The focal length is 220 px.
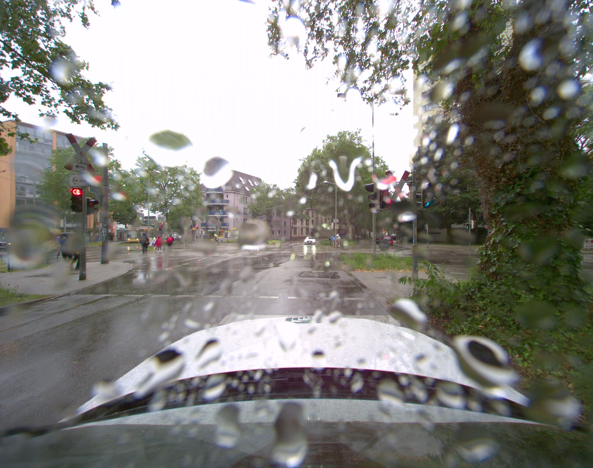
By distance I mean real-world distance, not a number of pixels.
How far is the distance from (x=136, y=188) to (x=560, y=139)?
3847 cm

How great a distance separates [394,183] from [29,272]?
609 inches

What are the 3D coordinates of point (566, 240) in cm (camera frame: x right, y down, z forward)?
(2562, 75, 2138)

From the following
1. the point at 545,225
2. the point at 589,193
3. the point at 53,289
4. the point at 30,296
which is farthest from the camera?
the point at 545,225

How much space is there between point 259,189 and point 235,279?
48538mm

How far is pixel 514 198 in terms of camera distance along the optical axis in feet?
77.5

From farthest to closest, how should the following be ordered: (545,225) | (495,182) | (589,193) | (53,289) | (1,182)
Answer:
(1,182) > (545,225) > (495,182) > (589,193) > (53,289)

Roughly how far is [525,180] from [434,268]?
2441 centimetres

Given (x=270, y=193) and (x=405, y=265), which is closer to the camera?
(x=405, y=265)

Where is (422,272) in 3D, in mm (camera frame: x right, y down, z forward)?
(4770, 1529, 8711)

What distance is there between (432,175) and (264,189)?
164ft

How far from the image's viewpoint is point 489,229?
1516 inches

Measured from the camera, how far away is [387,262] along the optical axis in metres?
10.3

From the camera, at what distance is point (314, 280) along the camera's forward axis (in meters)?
27.4

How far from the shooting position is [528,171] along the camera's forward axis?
23.1 meters

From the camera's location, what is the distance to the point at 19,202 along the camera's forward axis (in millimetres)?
42686

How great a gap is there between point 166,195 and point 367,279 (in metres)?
45.3

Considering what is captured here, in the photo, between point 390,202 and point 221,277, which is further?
point 221,277

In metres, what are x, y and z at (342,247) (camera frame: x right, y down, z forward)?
(5.17, 1.80, 27.52)

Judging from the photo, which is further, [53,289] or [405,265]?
[405,265]

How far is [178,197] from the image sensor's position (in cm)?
3489

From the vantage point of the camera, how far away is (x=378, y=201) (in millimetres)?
7132

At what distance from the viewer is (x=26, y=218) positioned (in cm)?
4253
